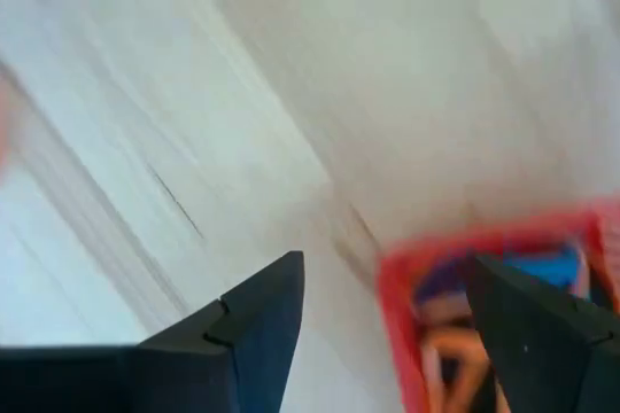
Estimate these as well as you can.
how far do I still have to push forward to be even with the red basket at (x=508, y=236) About 6.3cm.
need to line the fingers up with the red basket at (x=508, y=236), which way, left or right? Right.
